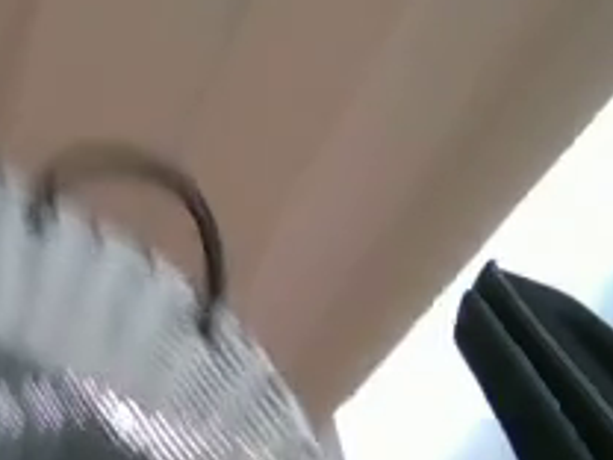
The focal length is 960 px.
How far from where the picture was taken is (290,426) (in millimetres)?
574

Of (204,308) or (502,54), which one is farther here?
(502,54)

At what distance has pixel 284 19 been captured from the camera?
2.871ft

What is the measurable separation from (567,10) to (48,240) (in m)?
0.54

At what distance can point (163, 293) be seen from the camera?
2.004 ft

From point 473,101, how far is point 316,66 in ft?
0.55

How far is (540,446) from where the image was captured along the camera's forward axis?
0.18 m

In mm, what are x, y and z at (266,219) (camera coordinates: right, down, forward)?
(-43, -10, 1029)

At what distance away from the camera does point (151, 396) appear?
2.091 feet

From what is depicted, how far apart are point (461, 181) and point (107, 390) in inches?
20.57

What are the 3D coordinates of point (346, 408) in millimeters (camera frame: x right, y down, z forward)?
(47, 217, 1194)

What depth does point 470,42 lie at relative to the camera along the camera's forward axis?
0.95 m

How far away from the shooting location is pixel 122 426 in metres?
0.66

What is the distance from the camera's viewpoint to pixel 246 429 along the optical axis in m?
0.59

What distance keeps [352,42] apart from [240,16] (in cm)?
11.1

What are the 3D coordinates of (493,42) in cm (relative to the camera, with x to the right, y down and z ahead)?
(16.0, -16.5, 96.0)

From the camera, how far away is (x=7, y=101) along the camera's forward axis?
0.85 m

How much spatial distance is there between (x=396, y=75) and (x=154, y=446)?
45.7cm

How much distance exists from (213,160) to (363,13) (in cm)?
18.9
